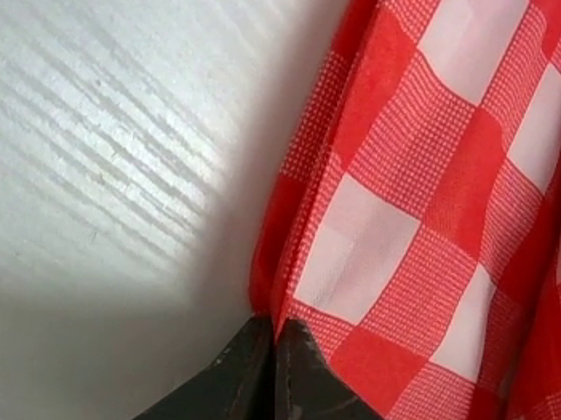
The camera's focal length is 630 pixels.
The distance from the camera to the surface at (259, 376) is 0.107 m.
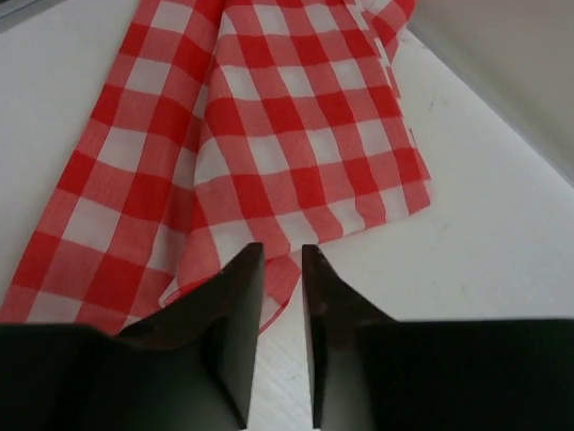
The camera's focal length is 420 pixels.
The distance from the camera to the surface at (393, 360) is 0.032 m.
